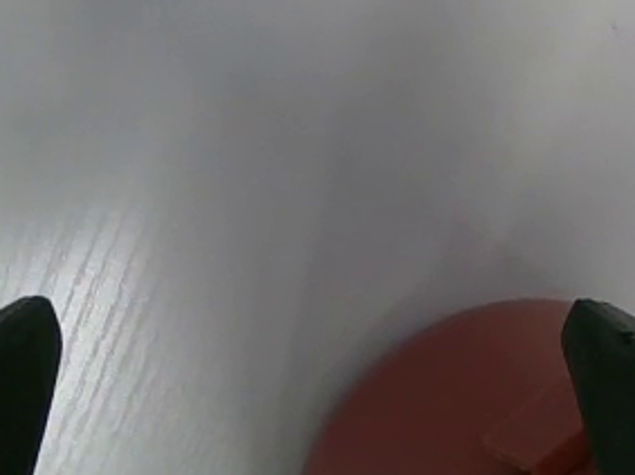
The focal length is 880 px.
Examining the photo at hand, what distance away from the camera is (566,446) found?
19.0 centimetres

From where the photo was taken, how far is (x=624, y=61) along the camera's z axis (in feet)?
0.888

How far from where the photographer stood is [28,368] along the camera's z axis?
0.446 ft

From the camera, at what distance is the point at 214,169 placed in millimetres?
227

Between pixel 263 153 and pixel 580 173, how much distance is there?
106 mm

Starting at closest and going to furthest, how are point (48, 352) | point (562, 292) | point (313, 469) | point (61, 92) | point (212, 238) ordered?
point (48, 352), point (61, 92), point (212, 238), point (313, 469), point (562, 292)

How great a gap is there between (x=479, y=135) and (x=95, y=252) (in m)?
0.114

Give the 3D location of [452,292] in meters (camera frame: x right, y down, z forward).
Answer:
(0.041, 0.017, 0.266)

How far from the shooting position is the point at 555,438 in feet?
0.630

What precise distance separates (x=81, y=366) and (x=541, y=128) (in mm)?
150

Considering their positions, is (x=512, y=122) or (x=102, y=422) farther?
(x=512, y=122)

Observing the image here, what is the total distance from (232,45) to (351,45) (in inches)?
1.31

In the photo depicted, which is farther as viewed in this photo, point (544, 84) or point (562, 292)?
point (562, 292)

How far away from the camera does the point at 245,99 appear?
226 millimetres

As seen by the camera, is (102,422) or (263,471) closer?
(102,422)

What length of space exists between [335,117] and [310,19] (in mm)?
27

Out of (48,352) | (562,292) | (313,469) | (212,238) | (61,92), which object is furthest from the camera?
(562,292)

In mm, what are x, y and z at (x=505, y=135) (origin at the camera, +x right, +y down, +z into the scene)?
(56, -31, 260)

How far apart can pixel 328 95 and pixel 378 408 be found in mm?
88

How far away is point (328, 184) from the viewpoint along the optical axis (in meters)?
0.241

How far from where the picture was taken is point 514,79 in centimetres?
25.6

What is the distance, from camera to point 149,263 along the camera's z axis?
227 millimetres

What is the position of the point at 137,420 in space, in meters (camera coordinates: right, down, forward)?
(-0.048, 0.049, 0.236)
